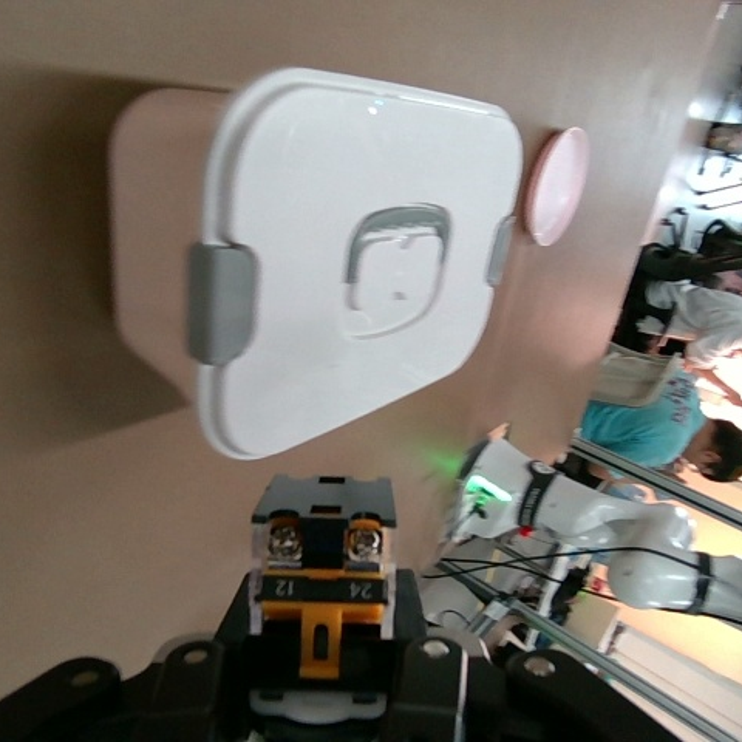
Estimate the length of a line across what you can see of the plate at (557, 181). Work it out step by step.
Real size ≈ 17.6 cm
Edge pixels: (536, 243), (575, 128)
Size in pixels = √((575 − 536)² + (243 − 128)²) = 121 px
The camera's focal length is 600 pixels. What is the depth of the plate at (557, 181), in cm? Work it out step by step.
Distance = focal length × real size ÷ size in pixels = 600 × 17.6 ÷ 121 = 87.3 cm
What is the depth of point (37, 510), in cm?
44.8
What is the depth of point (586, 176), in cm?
102.9
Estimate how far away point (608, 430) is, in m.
1.880
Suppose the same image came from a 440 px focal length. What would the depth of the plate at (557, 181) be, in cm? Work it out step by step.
Distance = focal length × real size ÷ size in pixels = 440 × 17.6 ÷ 121 = 64.0 cm
